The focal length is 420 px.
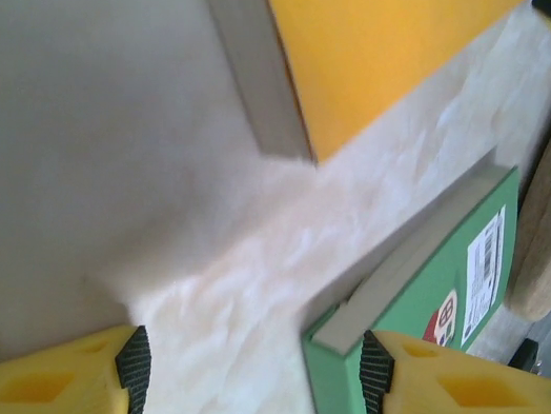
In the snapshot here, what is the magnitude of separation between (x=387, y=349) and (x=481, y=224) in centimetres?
13.3

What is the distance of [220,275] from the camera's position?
4.26 inches

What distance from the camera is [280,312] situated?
13.0cm

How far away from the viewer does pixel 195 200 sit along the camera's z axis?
96 millimetres

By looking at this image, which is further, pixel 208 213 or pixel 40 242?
pixel 208 213

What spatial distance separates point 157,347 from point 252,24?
3.04 inches

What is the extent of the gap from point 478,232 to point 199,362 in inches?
5.58

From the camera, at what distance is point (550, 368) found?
1.750ft

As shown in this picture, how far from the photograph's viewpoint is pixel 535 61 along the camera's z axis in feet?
0.736

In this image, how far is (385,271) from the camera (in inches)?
6.34

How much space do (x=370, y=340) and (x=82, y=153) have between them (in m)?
0.070

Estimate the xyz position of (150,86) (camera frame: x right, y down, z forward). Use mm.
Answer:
(-25, -24, 81)

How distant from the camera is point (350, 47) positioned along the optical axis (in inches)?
3.51

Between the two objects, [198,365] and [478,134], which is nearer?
[198,365]

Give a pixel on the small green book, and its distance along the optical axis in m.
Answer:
(429, 301), 0.169 m

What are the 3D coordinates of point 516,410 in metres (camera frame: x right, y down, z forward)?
(0.035, 0.030, 0.063)

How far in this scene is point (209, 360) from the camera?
0.114 meters
